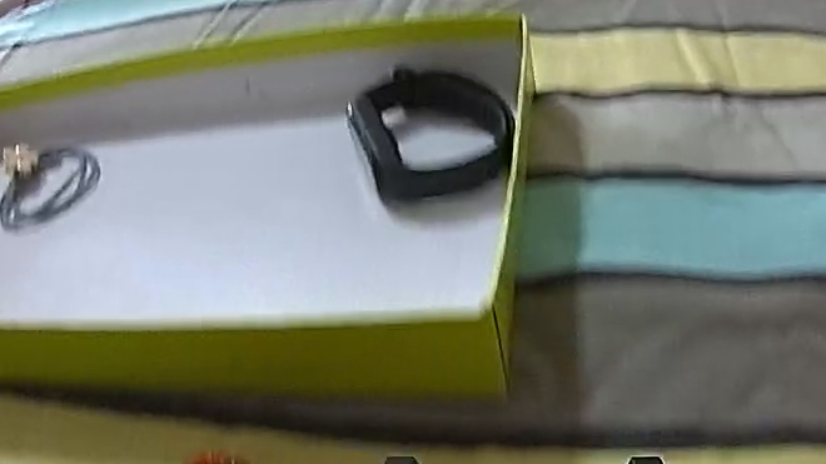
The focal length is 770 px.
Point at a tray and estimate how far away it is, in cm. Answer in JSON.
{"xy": [233, 254], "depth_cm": 24.7}
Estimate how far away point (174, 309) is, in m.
0.232
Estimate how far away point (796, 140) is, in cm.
26.1
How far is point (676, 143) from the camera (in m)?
0.265
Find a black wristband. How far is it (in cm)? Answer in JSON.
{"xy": [456, 95], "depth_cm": 27.6}
